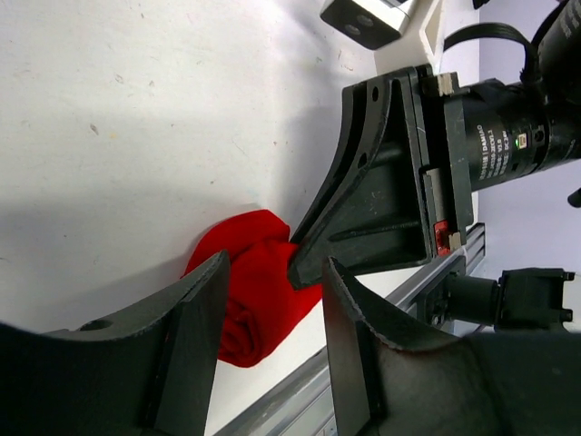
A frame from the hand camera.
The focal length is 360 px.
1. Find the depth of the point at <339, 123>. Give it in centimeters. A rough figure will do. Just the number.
29
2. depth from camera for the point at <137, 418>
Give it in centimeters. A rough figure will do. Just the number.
7
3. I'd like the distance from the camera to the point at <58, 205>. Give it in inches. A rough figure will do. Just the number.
5
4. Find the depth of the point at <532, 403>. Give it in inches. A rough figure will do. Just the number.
1
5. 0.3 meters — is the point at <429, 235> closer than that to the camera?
Yes.
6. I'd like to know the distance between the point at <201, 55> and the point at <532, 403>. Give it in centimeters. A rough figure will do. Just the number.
19
